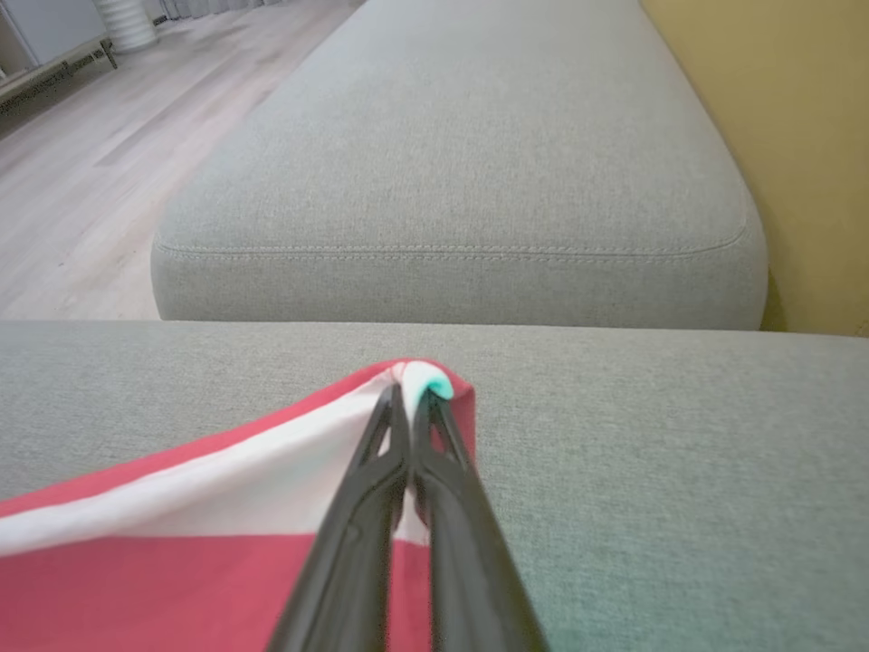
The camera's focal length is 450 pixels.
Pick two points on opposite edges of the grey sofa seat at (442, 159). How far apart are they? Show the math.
Real size ≈ 49.4 cm
Edges: (210, 156), (734, 165)
Size in the image = √((734 - 210)² + (165 - 156)²) = 524 px
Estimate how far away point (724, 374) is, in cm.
20.1
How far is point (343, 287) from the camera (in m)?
0.37
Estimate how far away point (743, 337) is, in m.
0.22
